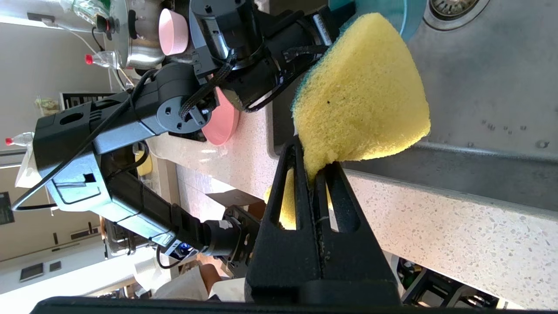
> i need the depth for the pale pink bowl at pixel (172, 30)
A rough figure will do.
30 in
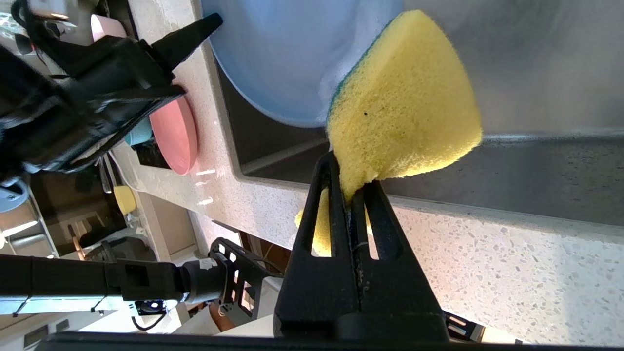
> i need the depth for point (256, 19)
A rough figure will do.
12 in
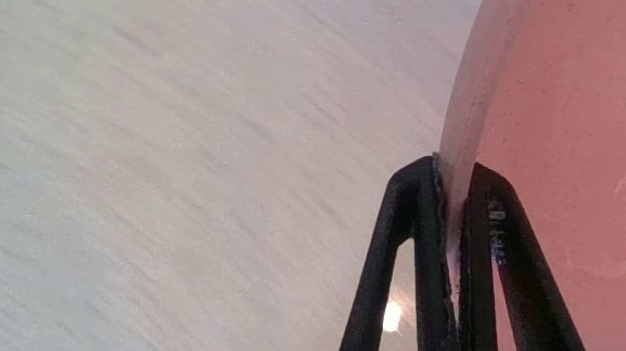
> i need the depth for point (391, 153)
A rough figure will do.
10 in
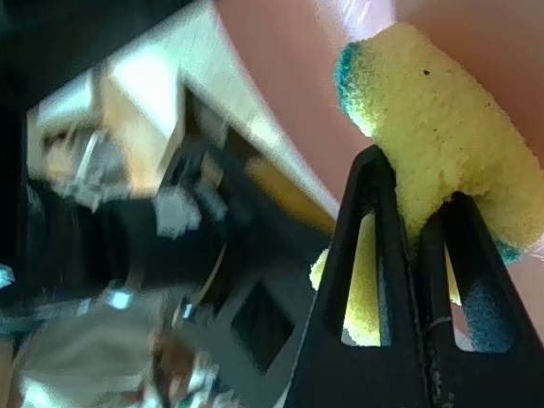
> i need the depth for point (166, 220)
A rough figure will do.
19 in
